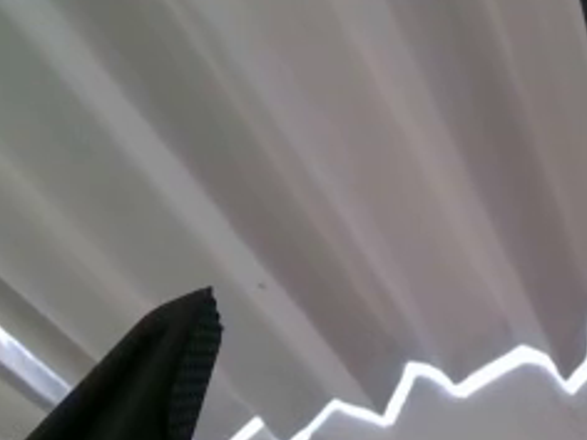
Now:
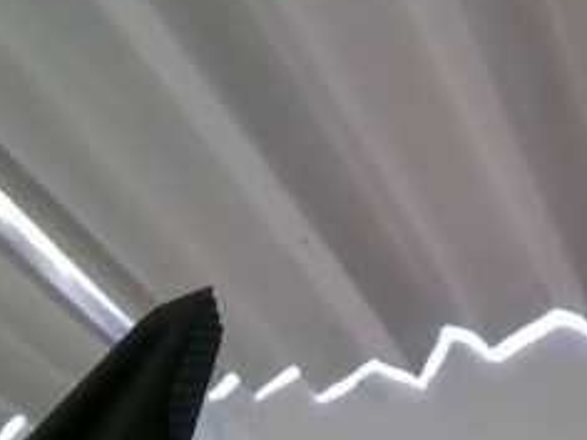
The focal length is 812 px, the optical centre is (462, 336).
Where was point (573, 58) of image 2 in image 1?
[527, 112]
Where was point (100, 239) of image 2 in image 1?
[37, 307]
